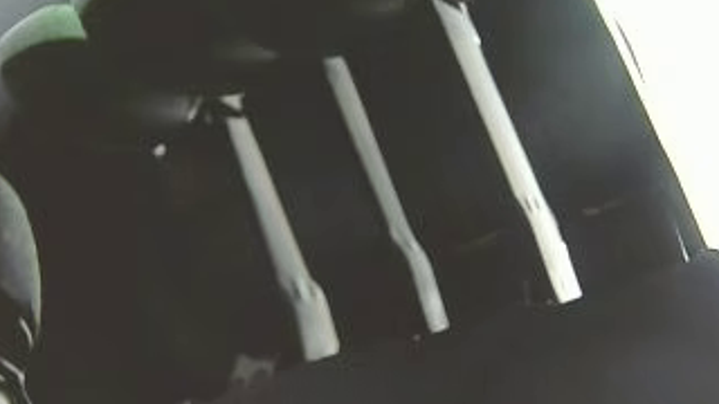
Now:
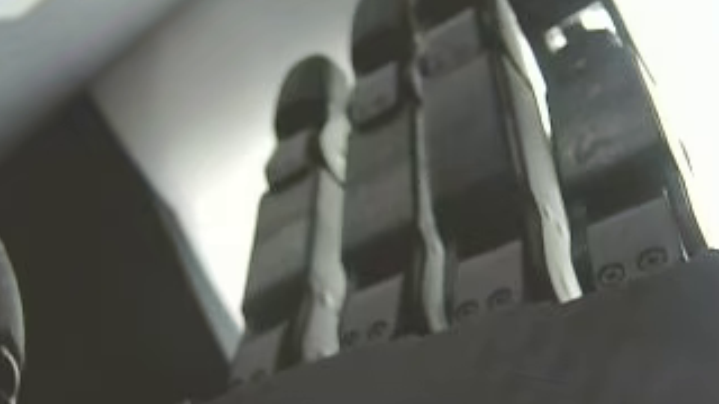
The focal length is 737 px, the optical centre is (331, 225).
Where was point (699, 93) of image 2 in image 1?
out of view
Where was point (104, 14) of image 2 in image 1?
out of view
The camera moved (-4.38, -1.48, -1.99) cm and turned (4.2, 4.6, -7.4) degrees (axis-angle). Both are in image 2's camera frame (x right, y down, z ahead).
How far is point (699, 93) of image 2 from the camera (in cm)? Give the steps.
Same point in image 1: out of view, so can't triangulate
Depth by eye ≈ 40.3 cm
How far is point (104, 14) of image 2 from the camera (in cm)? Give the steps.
Same point in image 1: out of view, so can't triangulate
Depth by eye ≈ 42.2 cm
